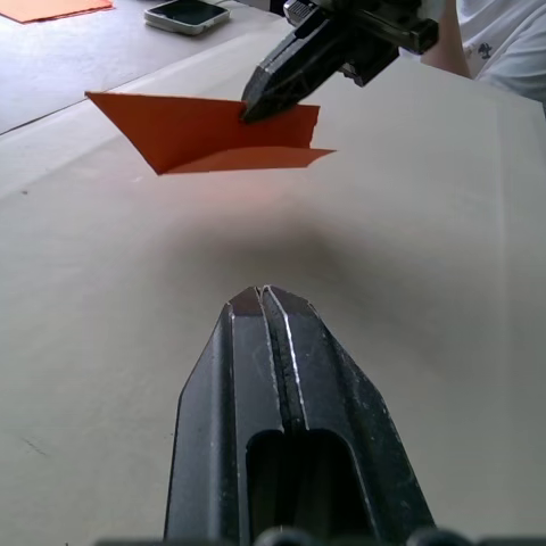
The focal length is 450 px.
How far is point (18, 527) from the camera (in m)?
0.15
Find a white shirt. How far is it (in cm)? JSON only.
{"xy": [516, 40], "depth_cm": 74.5}
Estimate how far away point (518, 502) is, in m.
0.17
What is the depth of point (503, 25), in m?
0.76
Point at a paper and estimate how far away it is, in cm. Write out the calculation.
Pixel: (180, 133)
Edge pixels: (207, 170), (211, 99)
Size in the image = sqrt((211 - 207)**2 + (170 - 99)**2) = 71 px
Physical size ~ 3.9 cm
Distance = focal length * physical size / size in the image = 450 * 3.9 / 71 = 24.7 cm
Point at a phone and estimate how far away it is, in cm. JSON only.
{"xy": [190, 17], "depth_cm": 52.4}
